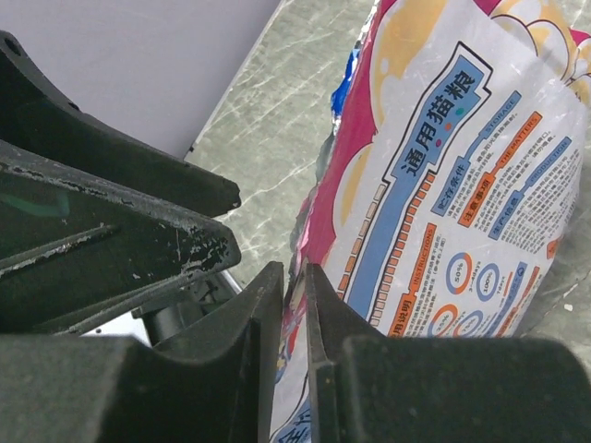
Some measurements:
(1) Which is at a greater distance from the camera, the spot at pixel (507, 334) or the spot at pixel (576, 203)?
Solution: the spot at pixel (576, 203)
(2) Check: the spot at pixel (552, 293) nearer than 200 mm to camera? Return a boolean.
Solution: false
(3) which one closer to camera, the spot at pixel (255, 139) or the spot at pixel (88, 149)?
Solution: the spot at pixel (88, 149)
(4) depth check: the spot at pixel (300, 260) vs the spot at pixel (293, 392), which is farther
Solution: the spot at pixel (293, 392)
(5) Determine the distance from the spot at pixel (300, 260) to the spot at pixel (293, 392).
Solution: approximately 68 mm
